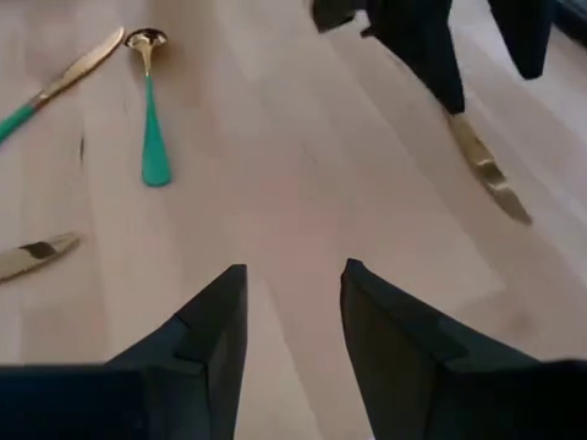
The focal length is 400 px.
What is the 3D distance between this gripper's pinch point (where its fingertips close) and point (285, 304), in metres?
0.129

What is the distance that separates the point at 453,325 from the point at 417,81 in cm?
33.5

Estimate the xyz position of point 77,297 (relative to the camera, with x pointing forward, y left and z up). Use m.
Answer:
(0.224, 0.128, -0.046)

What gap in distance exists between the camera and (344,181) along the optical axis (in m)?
0.292

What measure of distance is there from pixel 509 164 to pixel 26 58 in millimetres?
425

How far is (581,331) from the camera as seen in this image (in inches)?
9.56

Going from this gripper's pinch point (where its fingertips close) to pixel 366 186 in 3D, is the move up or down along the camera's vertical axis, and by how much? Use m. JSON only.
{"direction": "up", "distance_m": 0.043}

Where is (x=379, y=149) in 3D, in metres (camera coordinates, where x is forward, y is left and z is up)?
(0.313, -0.066, 0.054)

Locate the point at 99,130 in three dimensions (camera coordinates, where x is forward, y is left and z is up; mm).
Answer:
(301, 153, 71)

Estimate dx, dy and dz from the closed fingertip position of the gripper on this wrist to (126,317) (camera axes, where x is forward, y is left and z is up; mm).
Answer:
(111, 97, -37)

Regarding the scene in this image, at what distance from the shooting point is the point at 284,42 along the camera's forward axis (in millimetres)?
387

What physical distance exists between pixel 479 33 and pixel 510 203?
222mm

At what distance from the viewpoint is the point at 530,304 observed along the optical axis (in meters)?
0.249

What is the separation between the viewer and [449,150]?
319 mm

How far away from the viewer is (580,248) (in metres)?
0.276

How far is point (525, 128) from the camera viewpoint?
34.1cm

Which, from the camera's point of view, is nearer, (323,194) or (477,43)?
(323,194)

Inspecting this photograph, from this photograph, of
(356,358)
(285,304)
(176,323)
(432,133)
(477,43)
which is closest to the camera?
(176,323)

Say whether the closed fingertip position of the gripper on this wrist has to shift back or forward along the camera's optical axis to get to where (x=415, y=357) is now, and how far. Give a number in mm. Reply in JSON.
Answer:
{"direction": "back", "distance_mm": 41}

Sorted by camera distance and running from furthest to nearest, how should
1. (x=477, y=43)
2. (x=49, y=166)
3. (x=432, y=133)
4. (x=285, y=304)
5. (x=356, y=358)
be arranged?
(x=477, y=43) > (x=432, y=133) > (x=49, y=166) > (x=285, y=304) > (x=356, y=358)

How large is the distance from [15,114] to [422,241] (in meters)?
0.325

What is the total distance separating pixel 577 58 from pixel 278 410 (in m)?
0.429

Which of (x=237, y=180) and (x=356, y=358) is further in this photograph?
(x=237, y=180)

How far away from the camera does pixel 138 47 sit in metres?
0.360

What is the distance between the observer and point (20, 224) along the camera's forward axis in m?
0.248

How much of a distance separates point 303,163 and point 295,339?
0.437 ft

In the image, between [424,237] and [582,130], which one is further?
[582,130]
